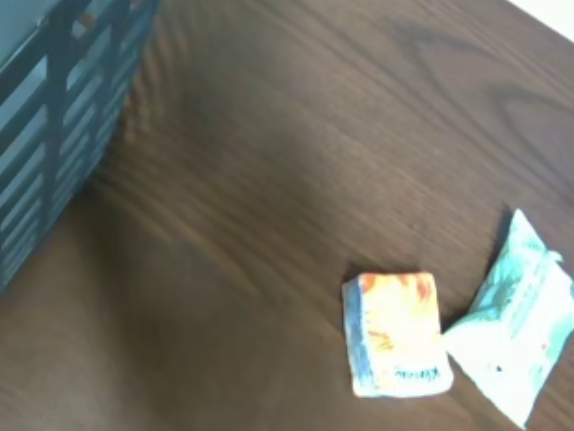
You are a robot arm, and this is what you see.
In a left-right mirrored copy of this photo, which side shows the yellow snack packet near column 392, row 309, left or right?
Left
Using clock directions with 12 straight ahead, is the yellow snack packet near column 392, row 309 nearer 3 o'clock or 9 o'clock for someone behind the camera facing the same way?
3 o'clock
